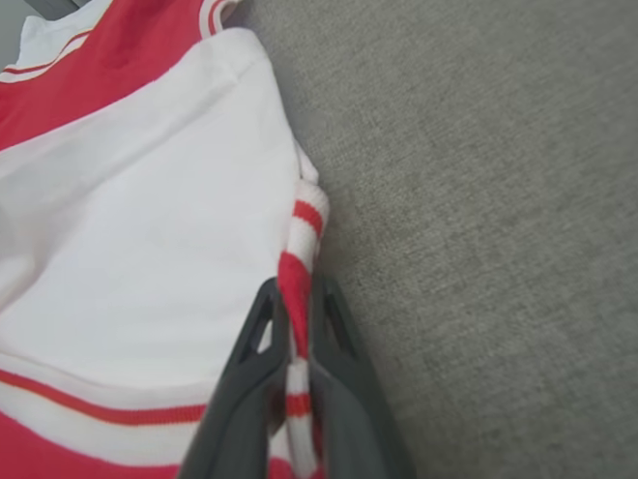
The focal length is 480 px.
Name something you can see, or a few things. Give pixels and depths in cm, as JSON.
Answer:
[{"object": "white sleeve", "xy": [128, 247], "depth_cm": 14.2}]

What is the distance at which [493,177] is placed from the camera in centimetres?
10.2

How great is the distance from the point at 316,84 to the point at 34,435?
0.126 metres

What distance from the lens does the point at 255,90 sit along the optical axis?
0.140 m

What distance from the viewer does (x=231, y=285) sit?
0.118m

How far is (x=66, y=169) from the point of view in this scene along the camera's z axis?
0.511 feet

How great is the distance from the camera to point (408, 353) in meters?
0.094

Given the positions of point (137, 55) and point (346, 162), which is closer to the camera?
point (346, 162)

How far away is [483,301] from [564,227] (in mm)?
20

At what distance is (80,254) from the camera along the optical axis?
0.493 feet

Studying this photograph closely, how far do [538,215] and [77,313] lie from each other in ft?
0.415

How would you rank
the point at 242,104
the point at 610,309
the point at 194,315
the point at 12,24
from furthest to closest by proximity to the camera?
the point at 12,24
the point at 242,104
the point at 194,315
the point at 610,309

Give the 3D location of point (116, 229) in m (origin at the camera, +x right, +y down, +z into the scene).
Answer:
(-0.064, -0.003, 0.147)

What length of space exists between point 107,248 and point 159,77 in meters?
0.058

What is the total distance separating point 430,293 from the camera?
9.7 centimetres

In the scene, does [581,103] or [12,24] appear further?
[12,24]

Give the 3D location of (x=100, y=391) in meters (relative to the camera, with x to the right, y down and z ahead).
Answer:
(-0.057, 0.039, 0.120)

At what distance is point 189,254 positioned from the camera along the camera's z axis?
12.9 cm
